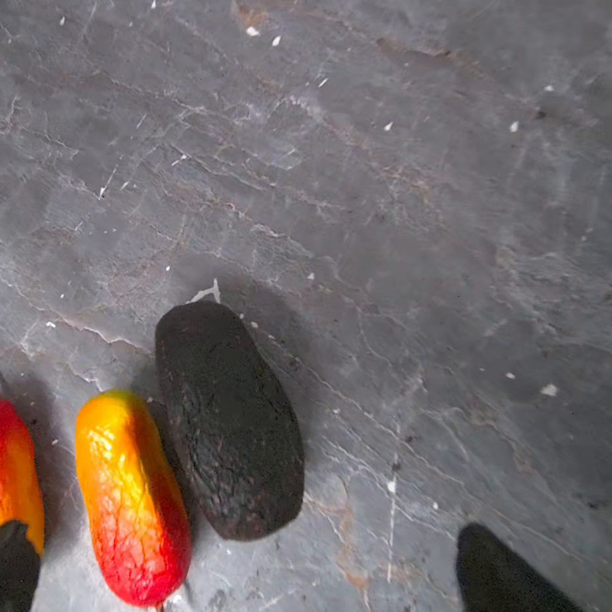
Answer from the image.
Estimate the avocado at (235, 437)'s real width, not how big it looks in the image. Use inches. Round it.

2 inches

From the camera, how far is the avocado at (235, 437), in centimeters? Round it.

16 centimeters

